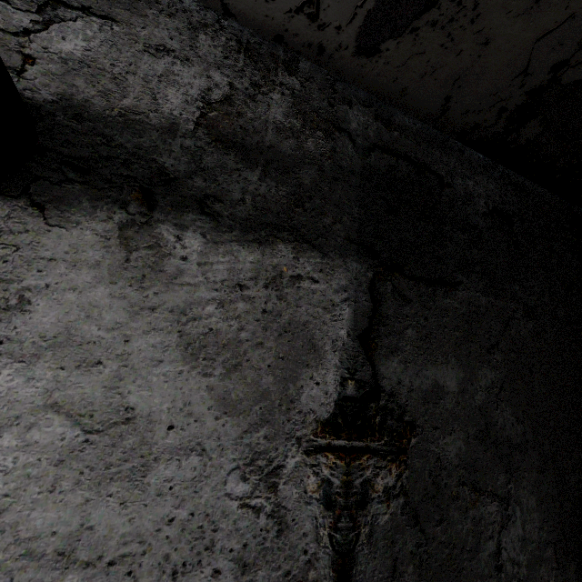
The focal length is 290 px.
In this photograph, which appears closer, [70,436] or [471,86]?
[70,436]

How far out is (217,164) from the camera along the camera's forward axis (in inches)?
77.0

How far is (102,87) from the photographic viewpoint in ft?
5.85

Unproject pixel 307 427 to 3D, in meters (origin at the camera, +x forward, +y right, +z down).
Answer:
(1.72, 0.10, 0.81)

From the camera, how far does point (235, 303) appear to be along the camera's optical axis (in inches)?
69.0

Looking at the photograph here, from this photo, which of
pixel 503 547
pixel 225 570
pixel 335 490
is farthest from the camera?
pixel 503 547

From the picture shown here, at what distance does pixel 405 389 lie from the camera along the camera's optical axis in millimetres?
2059

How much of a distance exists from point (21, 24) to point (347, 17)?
2167 mm

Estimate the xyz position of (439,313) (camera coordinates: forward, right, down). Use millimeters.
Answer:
(2389, 1220, 183)

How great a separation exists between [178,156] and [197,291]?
35.3 inches

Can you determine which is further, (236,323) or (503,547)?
(503,547)

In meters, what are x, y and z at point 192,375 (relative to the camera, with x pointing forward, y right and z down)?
(1.56, -0.53, 0.45)

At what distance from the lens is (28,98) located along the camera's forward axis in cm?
160

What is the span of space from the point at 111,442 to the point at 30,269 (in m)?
0.91

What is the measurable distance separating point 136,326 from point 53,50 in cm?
174

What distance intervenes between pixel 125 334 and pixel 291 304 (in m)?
0.95

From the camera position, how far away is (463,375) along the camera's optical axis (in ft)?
7.58

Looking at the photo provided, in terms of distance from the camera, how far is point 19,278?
1.38 meters

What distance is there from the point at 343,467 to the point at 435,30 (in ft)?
10.6

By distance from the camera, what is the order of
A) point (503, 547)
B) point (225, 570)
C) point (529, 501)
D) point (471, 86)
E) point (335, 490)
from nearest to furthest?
point (225, 570) < point (335, 490) < point (503, 547) < point (529, 501) < point (471, 86)

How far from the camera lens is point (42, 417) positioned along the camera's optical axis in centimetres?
128

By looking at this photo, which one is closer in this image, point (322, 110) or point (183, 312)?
point (183, 312)

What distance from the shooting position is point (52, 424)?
1.29 meters
